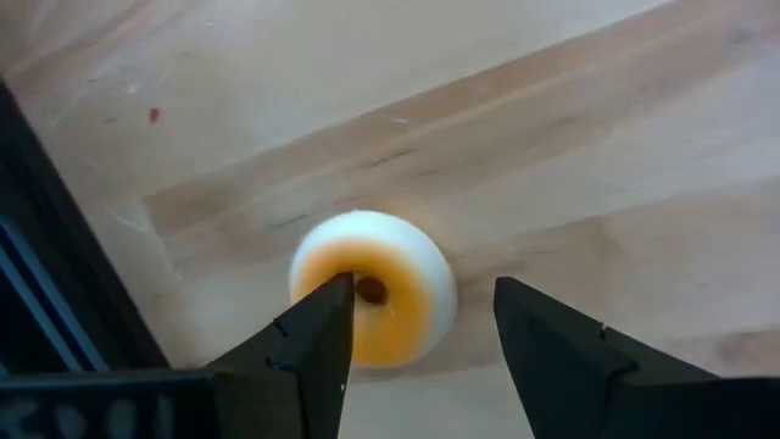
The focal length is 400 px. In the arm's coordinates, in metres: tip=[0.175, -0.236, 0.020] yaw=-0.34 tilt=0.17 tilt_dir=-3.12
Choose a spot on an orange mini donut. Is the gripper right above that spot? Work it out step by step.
Orange mini donut: pixel (363, 243)
Where the gripper would land: (432, 271)
Offset right in the picture ≈ -0.021 m
Offset up in the picture ≈ 0.009 m
Picture right, in the arm's axes = (cos(yaw), sin(yaw)) = (cos(-0.34), sin(-0.34)) = (0.943, -0.333)
Picture up, in the arm's axes = (-sin(yaw), cos(yaw)) = (0.333, 0.943)
Move = offset right · picture right + offset up · picture up = -0.021 · (0.943, -0.333) + 0.009 · (0.333, 0.943) = (-0.017, 0.015) m
Goal = tip + move = (0.175, -0.236) + (-0.017, 0.015) = (0.158, -0.221) m
Distance to move = √((-0.017)² + 0.015²) = 0.023 m
Lined up (within 0.02 m)? 0.023 ≥ 0.02, so no
